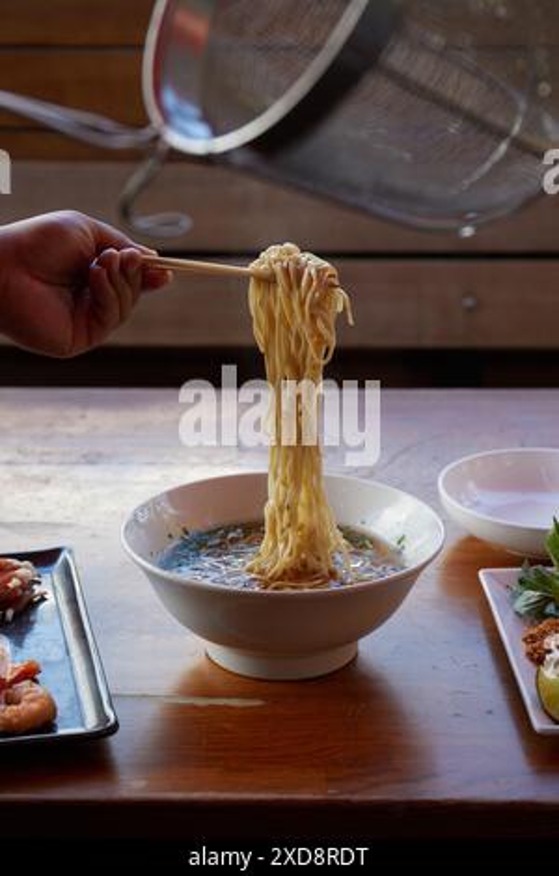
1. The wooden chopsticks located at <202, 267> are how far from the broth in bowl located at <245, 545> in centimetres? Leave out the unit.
19.8
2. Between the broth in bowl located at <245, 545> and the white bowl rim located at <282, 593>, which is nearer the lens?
white bowl rim
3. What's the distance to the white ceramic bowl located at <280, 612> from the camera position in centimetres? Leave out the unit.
106.0
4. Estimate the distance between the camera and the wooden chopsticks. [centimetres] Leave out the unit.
113.7
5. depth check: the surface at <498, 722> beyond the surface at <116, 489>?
No
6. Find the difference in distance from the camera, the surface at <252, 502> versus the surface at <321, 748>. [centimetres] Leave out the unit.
20.8
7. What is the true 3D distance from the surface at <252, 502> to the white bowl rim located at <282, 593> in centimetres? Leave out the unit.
21.2
